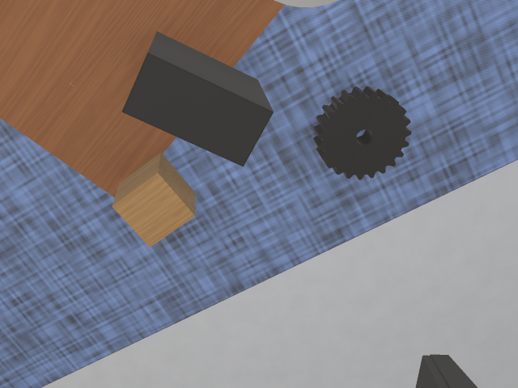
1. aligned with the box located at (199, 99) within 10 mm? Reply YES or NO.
NO
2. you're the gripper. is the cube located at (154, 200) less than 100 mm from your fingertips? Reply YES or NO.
NO
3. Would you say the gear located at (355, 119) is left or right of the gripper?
right
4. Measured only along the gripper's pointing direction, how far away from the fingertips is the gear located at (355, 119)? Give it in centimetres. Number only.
22.0
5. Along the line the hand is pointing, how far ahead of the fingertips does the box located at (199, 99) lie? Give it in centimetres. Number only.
16.0
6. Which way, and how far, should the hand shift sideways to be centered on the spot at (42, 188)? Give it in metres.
0.101 left
